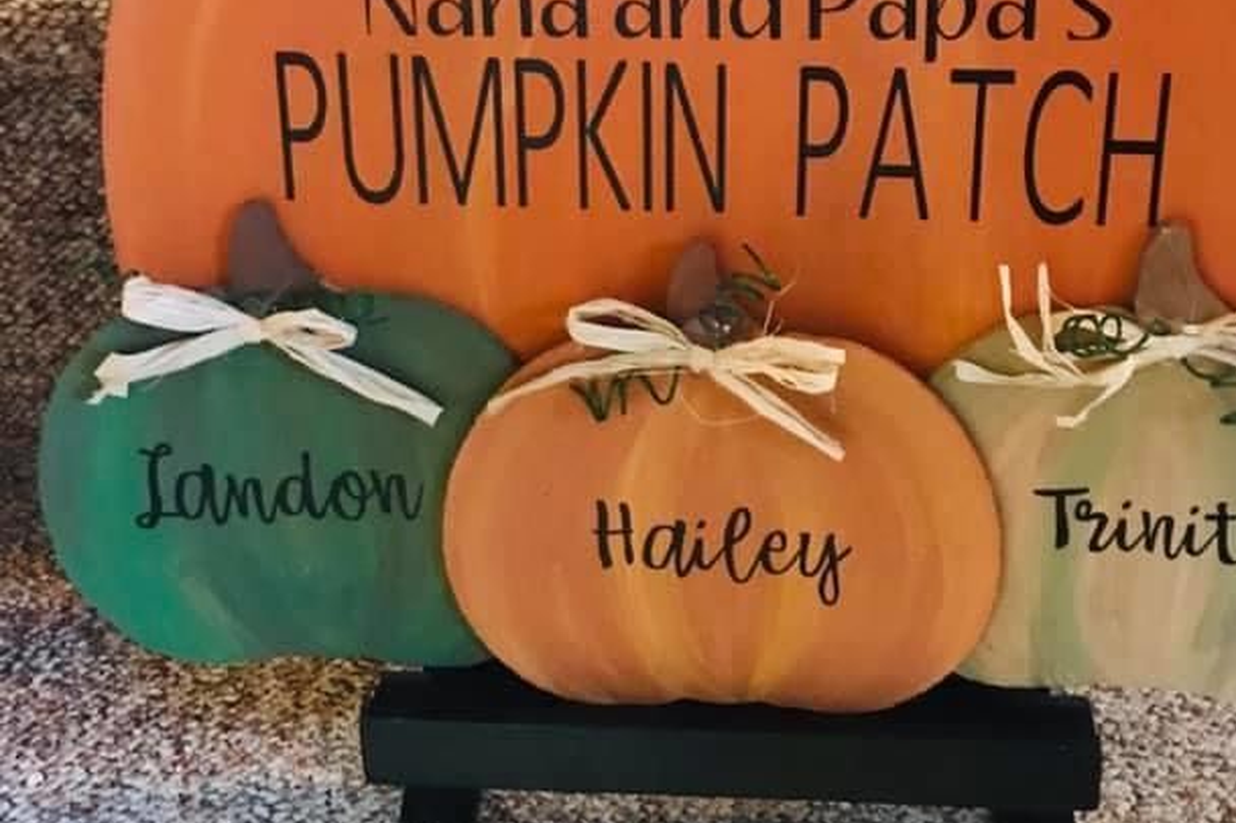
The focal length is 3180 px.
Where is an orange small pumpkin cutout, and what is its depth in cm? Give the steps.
Position in the image: (724, 543)
Endpoints: (444, 539), (997, 547)
Apparent span = √((997 − 444)² + (547 − 539)²) = 553 px
True span ≈ 13.1 cm
Depth = focal length × true span ÷ apparent span = 3180 × 13.1 ÷ 553 = 75.3 cm
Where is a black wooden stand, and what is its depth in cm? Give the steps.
Position in the image: (734, 748)
Endpoints: (362, 736), (1100, 767)
Apparent span = √((1100 − 362)² + (767 − 736)²) = 739 px
True span ≈ 18.5 cm
Depth = focal length × true span ÷ apparent span = 3180 × 18.5 ÷ 739 = 79.6 cm
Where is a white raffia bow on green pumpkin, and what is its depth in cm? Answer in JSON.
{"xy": [1141, 348], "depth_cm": 74.5}
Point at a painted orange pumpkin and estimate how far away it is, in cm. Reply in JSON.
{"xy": [816, 135], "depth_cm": 74.6}
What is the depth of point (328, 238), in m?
0.760
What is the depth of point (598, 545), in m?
0.754
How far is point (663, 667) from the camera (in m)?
0.773
